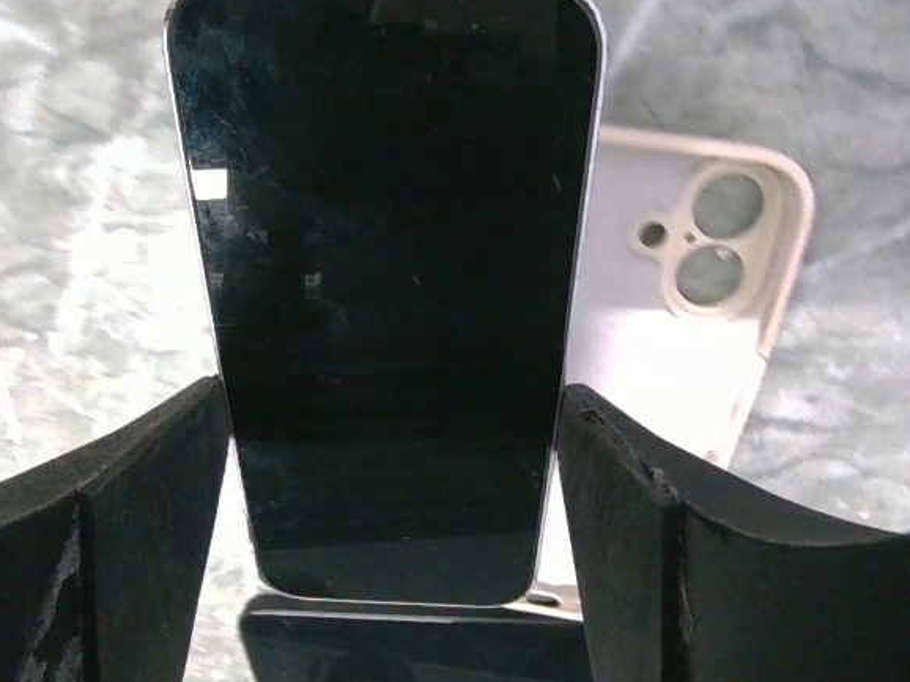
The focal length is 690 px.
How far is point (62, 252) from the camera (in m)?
0.196
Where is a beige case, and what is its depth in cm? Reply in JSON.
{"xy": [669, 352], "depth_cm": 18.4}
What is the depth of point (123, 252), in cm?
19.3
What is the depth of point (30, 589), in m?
0.071
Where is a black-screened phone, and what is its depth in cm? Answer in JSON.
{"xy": [386, 100], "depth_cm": 11.1}
